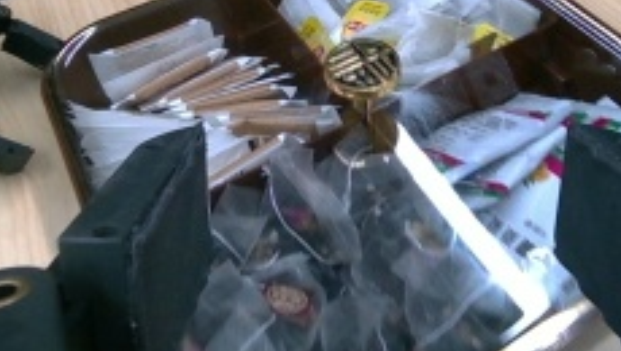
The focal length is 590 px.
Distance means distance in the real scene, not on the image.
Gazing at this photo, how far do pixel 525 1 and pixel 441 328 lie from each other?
0.638 ft

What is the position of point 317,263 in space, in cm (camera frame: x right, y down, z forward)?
(0.3, 3.4, 23.6)

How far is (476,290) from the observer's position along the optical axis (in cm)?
21.4

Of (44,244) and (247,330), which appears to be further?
(44,244)

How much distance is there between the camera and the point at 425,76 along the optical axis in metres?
0.283

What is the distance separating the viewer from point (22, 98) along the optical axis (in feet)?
1.228

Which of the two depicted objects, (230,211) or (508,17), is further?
(508,17)

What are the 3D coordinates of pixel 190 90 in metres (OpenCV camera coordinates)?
(-0.063, -0.045, 0.309)

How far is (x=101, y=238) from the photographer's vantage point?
0.069 meters

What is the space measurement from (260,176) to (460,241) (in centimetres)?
8.8

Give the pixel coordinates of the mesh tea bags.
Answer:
[330,295]

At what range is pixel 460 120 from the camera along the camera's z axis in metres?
0.307

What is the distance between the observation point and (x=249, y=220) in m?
0.250

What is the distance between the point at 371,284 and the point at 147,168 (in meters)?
0.154

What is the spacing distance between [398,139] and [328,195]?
0.043m

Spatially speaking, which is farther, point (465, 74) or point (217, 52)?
point (217, 52)

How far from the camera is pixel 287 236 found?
247 millimetres

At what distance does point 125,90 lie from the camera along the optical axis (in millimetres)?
308
